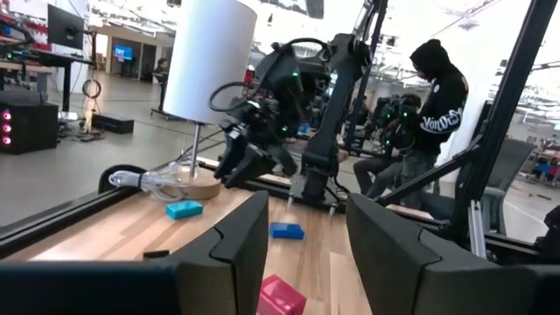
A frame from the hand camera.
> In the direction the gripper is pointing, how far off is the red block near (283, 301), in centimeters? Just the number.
16.1
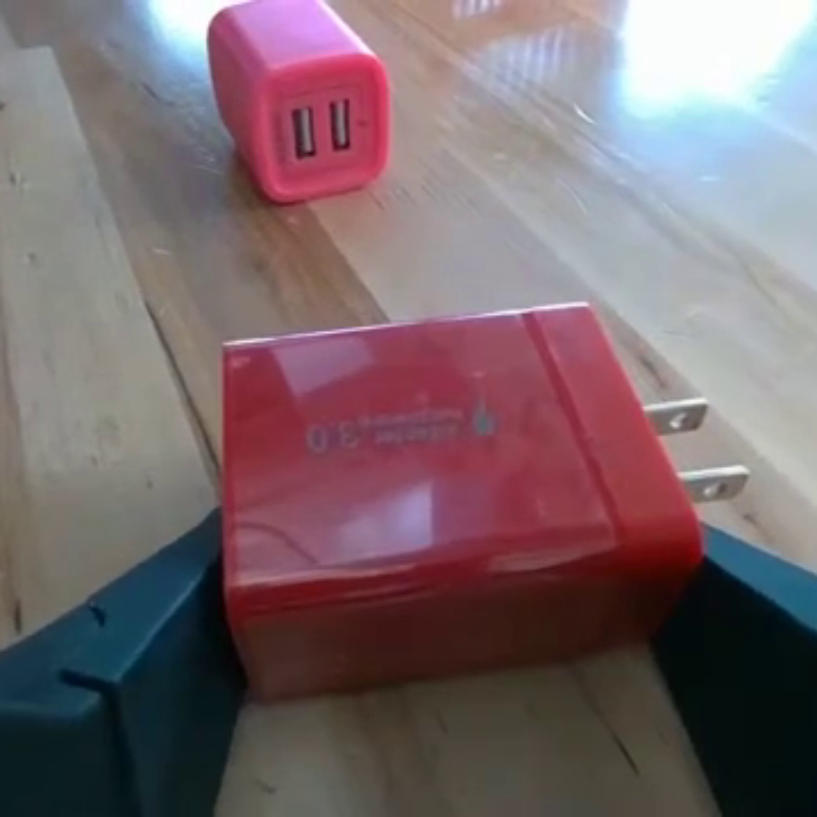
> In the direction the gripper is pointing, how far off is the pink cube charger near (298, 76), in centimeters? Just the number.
7.6
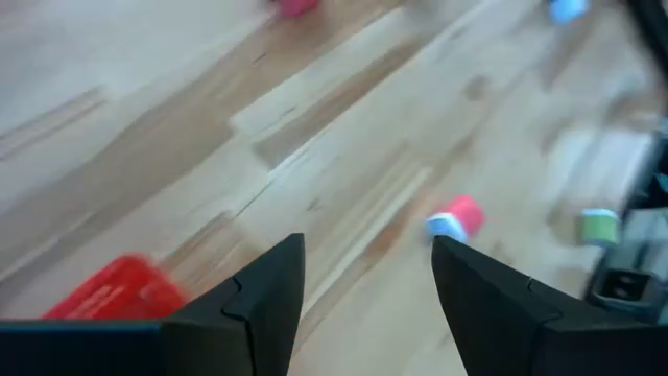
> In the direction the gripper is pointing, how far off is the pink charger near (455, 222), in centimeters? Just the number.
14.3
